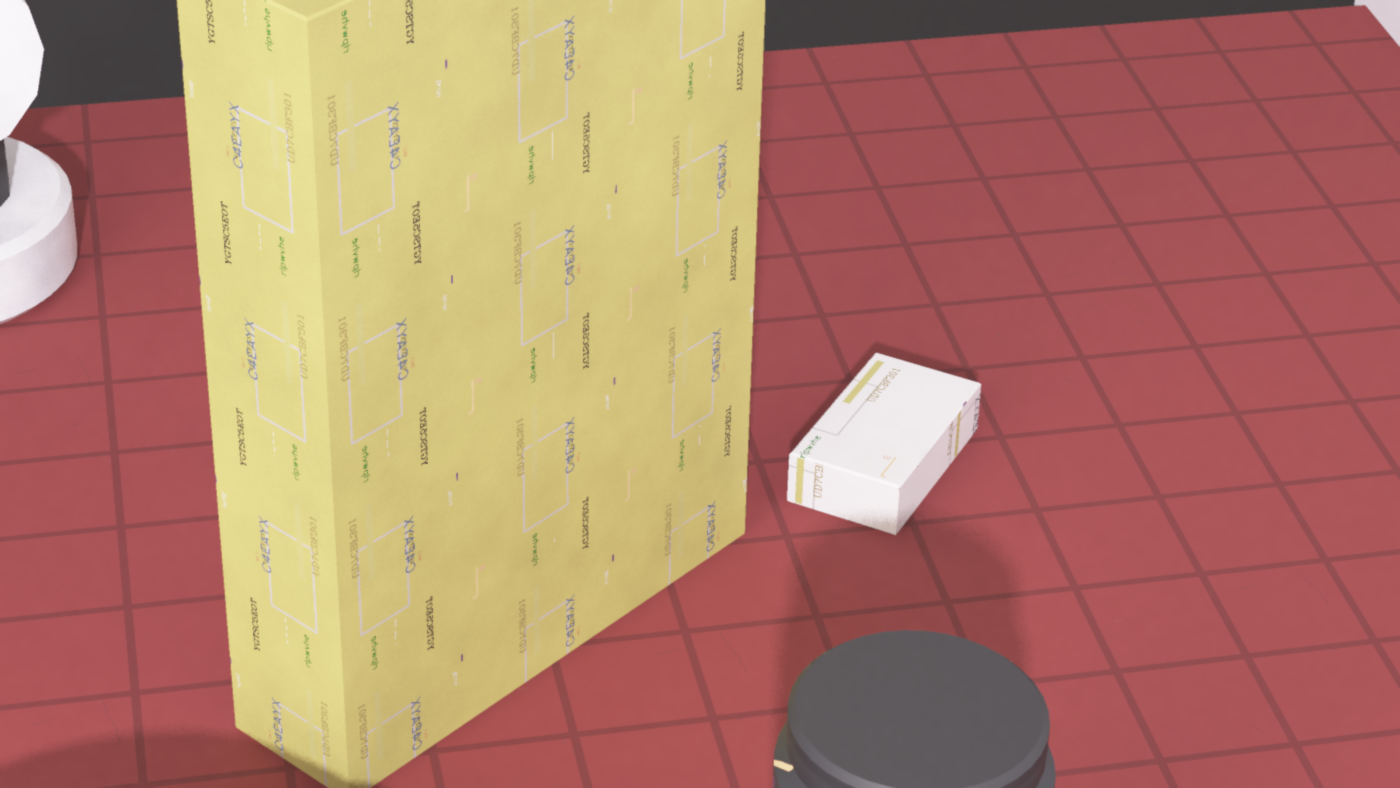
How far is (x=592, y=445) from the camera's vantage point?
40.47 inches

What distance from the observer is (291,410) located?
0.928 meters

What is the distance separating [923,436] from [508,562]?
19.5cm

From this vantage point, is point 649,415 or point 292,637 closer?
point 292,637

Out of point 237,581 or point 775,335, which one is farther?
point 775,335

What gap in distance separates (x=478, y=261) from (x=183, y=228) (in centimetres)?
38.2

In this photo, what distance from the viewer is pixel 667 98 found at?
38.73 inches

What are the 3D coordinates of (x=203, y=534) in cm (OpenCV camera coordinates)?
(-17.9, 5.1, 111.9)

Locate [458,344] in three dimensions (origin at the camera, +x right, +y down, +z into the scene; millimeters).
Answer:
(-74, -15, 951)

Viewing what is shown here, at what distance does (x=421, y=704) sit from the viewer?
1.011 metres

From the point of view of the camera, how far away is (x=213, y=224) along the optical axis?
91.4 cm

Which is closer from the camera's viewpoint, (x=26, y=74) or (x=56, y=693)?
(x=56, y=693)

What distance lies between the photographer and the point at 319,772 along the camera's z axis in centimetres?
100.6

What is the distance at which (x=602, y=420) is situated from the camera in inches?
40.43

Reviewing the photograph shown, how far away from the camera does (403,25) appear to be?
873mm

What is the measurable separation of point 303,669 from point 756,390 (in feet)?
0.911

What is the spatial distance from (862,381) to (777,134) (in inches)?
9.05
